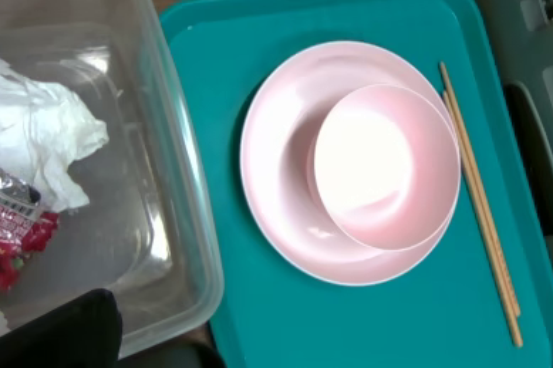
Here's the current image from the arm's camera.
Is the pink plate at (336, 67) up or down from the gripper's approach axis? You'd move down.
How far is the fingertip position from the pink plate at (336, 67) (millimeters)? Looks like 286 millimeters.
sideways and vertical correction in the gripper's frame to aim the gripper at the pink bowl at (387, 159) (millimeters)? Go 37 millimeters to the right and 100 millimeters down.
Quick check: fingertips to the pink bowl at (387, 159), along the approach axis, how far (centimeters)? Around 26.6 centimeters forward.
